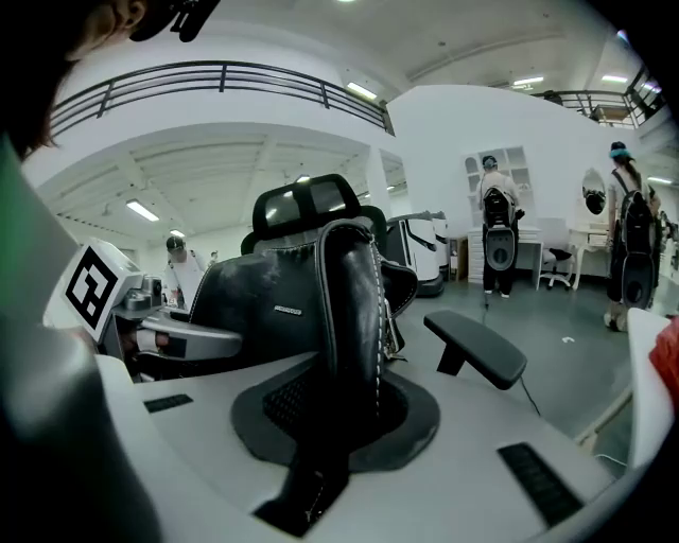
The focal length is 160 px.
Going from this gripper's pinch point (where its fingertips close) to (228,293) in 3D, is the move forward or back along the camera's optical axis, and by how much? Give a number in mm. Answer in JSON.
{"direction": "forward", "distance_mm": 39}

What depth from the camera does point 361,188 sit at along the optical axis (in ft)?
12.365

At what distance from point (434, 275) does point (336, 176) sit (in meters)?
1.735

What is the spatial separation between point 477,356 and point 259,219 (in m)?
0.633

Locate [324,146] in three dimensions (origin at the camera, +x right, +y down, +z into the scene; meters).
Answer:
(-0.276, -2.019, 2.213)

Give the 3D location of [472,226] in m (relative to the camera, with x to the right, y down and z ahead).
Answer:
(1.888, -0.642, 1.879)

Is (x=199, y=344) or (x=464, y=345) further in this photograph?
(x=464, y=345)

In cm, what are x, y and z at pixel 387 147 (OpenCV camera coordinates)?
(79.7, -210.8, 228.8)

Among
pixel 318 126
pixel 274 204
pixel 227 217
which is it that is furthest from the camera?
pixel 227 217

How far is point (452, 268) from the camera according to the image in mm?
2019

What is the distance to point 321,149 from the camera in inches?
89.49

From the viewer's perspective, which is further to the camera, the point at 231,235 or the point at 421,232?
the point at 231,235

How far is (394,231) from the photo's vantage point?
1830 millimetres

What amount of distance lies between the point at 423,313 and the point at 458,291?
2.434 ft

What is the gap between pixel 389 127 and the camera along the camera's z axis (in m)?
2.397

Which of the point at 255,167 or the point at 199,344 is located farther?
the point at 255,167

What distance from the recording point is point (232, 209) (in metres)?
3.482

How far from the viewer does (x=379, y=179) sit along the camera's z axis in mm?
2224

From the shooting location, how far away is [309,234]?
21.27 inches

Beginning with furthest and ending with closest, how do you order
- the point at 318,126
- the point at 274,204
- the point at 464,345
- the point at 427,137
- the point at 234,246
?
the point at 234,246, the point at 427,137, the point at 318,126, the point at 274,204, the point at 464,345

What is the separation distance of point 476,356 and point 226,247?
5.870m

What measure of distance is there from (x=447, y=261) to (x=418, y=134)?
2.184 metres

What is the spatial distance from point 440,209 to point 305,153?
7.826 feet

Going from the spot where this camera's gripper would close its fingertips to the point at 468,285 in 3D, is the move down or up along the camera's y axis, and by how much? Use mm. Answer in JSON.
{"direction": "down", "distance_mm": 151}

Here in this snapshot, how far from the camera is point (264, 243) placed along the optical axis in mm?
516

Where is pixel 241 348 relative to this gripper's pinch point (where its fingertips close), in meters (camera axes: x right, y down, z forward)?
(-0.092, 0.024, 0.028)

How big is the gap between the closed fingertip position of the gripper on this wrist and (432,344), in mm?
1304
